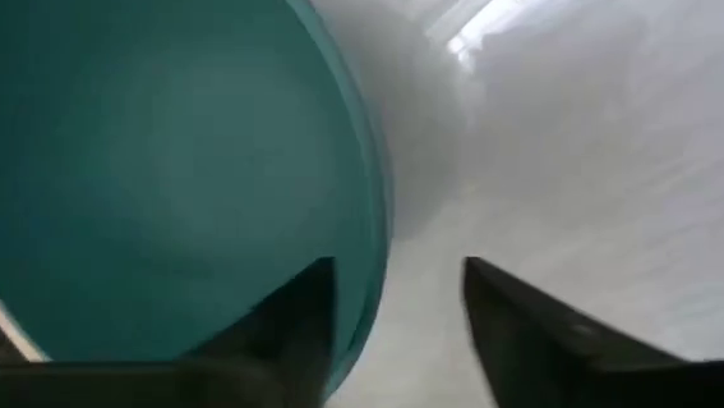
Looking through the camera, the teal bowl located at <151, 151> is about 17.7 centimeters away.
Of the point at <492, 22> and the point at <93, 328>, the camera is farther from the point at <93, 328>.
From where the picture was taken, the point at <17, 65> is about 14.6 centimeters away.
